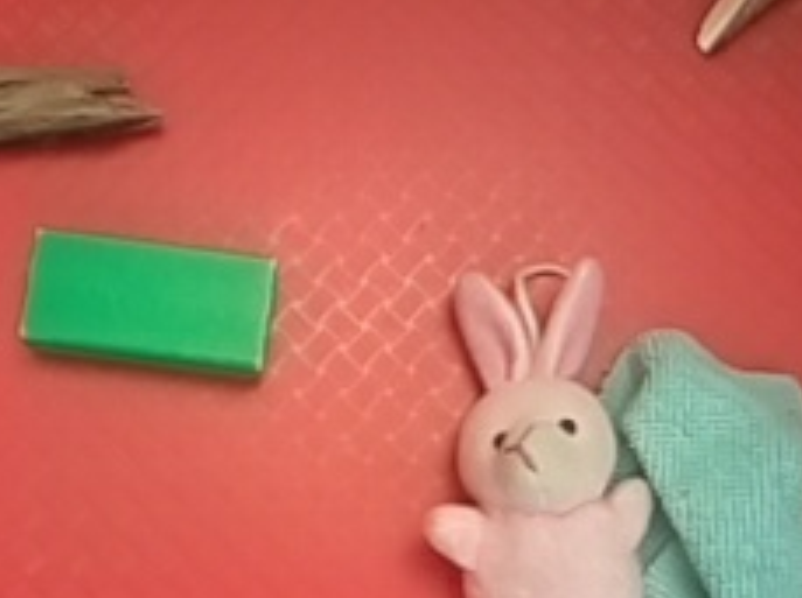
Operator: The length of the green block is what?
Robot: About 2.4 inches, I think.
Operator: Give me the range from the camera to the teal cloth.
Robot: About 11.1 inches.
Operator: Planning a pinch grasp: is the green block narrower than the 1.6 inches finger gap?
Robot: yep
